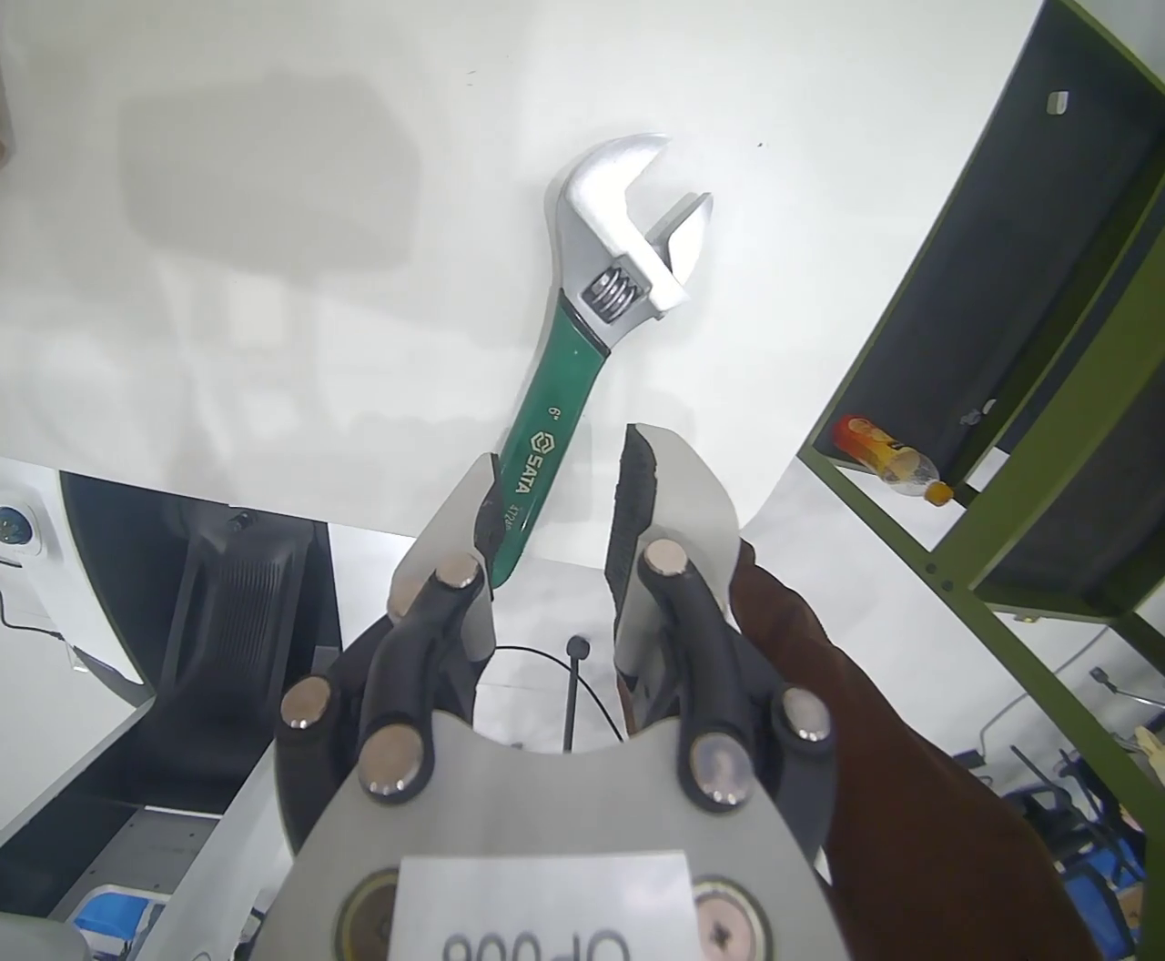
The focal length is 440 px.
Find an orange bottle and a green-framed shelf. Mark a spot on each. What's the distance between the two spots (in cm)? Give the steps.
Orange bottle: at (893, 459), depth ≈ 64.9 cm
Green-framed shelf: at (1028, 473), depth ≈ 39.5 cm
Offset across the image ≈ 5.2 cm
Depth offset = 64.9 - 39.5 = 25.4 cm
Distance = √(offset across the image² + depth offset²) = √(5.2² + 25.4²) = 25.9 cm
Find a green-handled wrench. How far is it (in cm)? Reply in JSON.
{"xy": [584, 348], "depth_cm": 12.2}
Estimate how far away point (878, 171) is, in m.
0.11
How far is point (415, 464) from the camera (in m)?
0.15
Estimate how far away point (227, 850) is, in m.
0.40
